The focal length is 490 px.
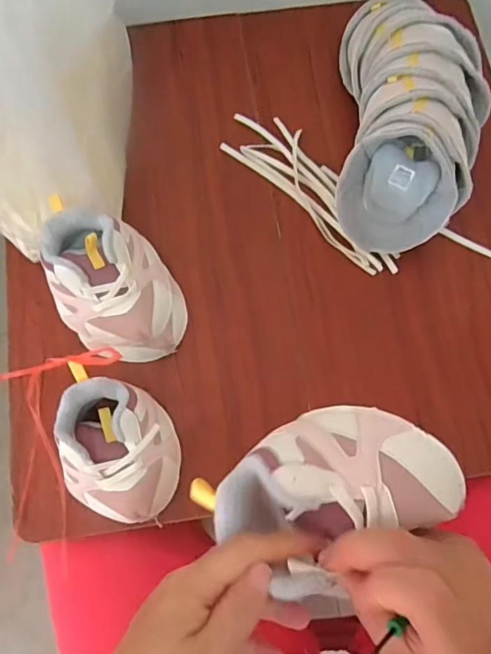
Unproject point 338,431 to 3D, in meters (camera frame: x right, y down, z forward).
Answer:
(0.052, 0.059, 0.273)

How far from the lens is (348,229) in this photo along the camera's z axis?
521 millimetres

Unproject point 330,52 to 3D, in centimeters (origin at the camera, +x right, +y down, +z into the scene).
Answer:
(10.5, -33.7, 61.4)

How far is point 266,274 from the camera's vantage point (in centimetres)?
52.8

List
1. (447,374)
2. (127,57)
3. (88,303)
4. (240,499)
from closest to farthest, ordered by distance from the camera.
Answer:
(240,499), (88,303), (447,374), (127,57)

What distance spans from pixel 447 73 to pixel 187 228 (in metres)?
0.303

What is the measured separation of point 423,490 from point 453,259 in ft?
1.126

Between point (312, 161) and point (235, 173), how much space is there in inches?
3.44

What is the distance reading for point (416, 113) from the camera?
1.514 ft

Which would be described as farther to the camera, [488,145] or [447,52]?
[488,145]

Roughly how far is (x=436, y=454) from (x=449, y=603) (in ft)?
0.247

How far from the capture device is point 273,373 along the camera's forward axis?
497 millimetres

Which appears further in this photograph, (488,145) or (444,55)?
(488,145)

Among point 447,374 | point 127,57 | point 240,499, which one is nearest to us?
point 240,499

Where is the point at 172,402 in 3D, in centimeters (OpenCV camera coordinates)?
(-7.2, 7.5, 48.8)

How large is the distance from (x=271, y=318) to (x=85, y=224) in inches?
7.89

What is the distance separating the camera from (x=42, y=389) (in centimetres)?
49.2

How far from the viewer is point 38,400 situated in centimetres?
48.0

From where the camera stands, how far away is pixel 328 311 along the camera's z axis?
51.7 cm

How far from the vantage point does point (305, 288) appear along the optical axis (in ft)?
1.707

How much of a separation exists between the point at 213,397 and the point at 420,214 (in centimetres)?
28.3

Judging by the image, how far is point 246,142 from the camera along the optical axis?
569 mm

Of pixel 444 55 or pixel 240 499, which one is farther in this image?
pixel 444 55
